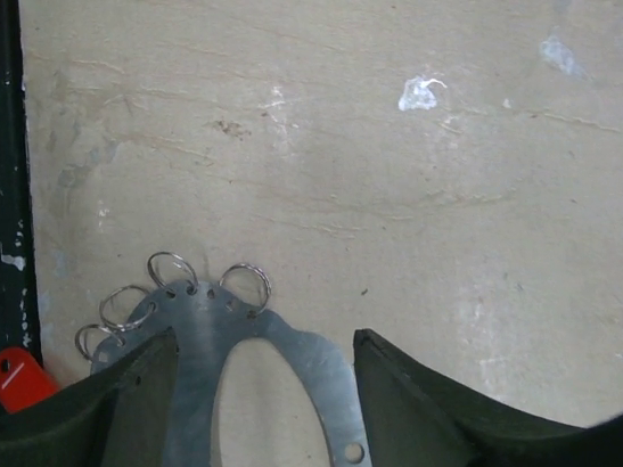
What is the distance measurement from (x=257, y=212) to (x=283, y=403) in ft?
0.279

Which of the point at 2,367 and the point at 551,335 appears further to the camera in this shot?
the point at 551,335

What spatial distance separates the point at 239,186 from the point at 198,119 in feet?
0.119

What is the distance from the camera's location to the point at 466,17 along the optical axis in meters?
0.237

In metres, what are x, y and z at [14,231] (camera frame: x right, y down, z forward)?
(-0.132, -0.001, 0.209)

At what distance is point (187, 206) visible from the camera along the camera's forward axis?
0.717 ft

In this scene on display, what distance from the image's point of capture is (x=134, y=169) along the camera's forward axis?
21.8cm

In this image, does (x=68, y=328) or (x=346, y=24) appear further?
(x=346, y=24)

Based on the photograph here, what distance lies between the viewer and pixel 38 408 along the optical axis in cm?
8.4

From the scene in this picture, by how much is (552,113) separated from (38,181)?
23.8cm

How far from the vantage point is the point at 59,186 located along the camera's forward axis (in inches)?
8.45

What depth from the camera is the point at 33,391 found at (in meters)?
0.199

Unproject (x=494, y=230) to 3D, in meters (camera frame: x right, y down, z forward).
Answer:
(0.082, -0.001, 0.230)

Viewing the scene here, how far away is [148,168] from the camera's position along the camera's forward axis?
21.9cm

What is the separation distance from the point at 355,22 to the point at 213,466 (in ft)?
0.690

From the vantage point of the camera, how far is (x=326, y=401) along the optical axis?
0.708 ft

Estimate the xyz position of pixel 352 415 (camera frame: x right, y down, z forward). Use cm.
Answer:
(0.9, 4.0, 11.0)

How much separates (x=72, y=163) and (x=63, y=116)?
2.2 cm

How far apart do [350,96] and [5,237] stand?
0.168 meters

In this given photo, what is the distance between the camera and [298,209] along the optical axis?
0.223 meters
